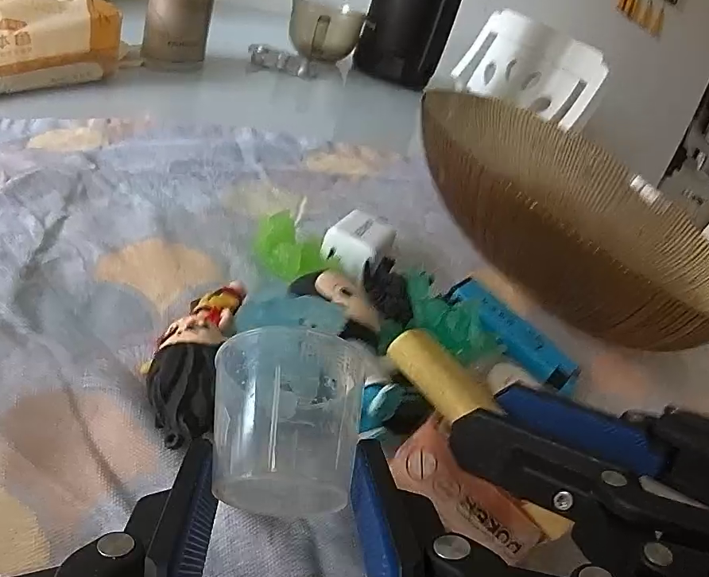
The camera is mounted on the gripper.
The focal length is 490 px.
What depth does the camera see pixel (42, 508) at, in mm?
114 millimetres
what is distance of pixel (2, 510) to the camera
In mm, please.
107 millimetres
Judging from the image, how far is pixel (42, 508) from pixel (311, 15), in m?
0.627 metres
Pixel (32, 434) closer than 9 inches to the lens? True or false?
true
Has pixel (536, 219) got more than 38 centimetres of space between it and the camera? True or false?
false
